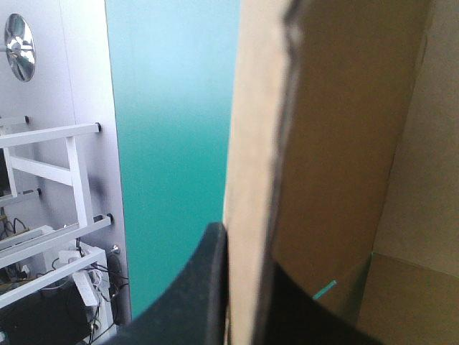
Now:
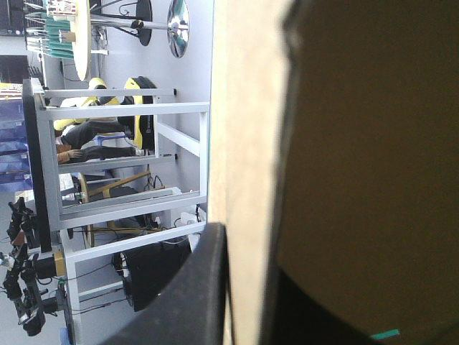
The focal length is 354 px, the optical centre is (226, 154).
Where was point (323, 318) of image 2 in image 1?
on the gripper
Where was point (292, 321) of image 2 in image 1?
on the gripper
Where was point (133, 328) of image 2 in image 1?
on the gripper
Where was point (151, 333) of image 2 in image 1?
on the gripper
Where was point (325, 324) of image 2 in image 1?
on the gripper
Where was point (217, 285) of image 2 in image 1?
on the gripper
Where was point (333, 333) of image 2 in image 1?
on the gripper
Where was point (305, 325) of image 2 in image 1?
on the gripper
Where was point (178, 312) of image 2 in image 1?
on the gripper
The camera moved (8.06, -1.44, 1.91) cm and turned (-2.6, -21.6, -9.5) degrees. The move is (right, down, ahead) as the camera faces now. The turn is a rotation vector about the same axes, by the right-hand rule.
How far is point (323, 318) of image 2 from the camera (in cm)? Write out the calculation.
In image 1: it moves with the camera, so can't triangulate
Estimated depth ≈ 6.5 cm
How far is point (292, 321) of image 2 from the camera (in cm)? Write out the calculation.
In image 1: it moves with the camera, so can't triangulate
Estimated depth ≈ 6.4 cm
